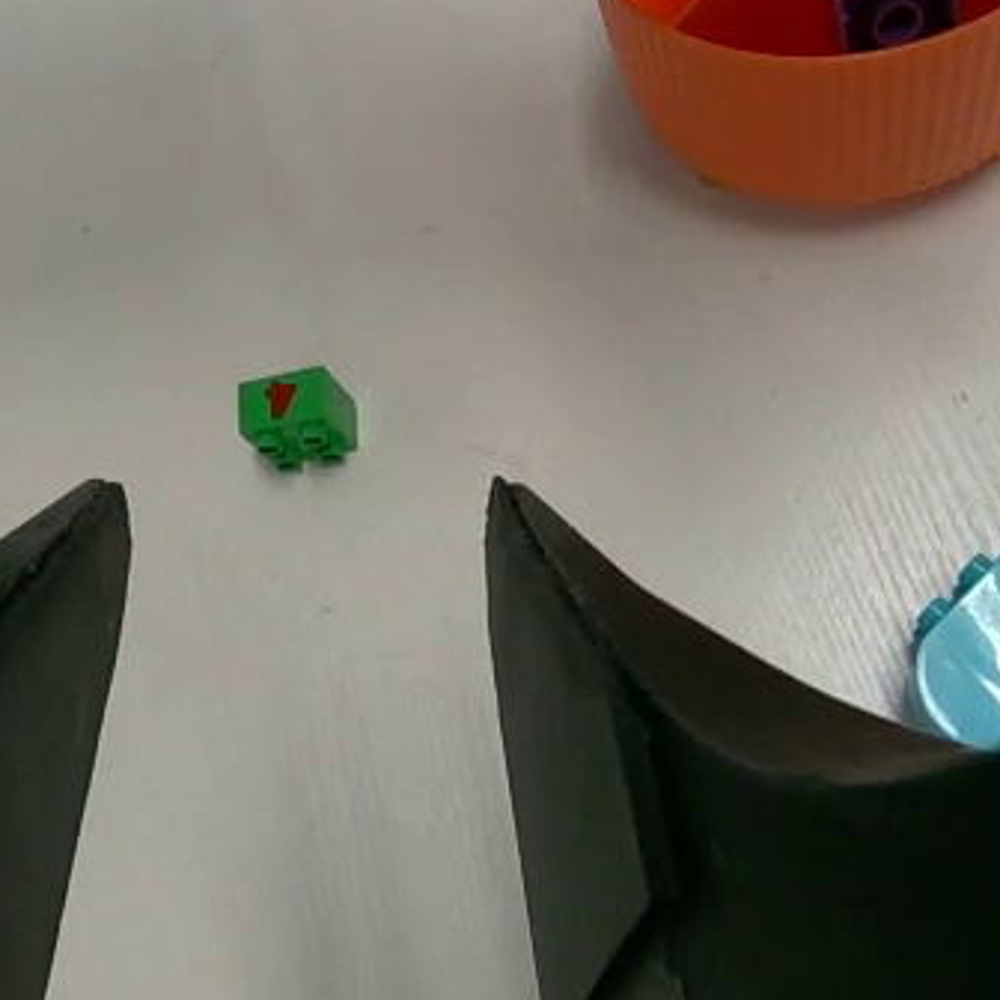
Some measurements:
The purple lego seen at (906, 4) — depth?
0.316 meters
Could you tell me whether the green lego seen at (299, 418) would fit into a gap 0.025 meters wide?
no
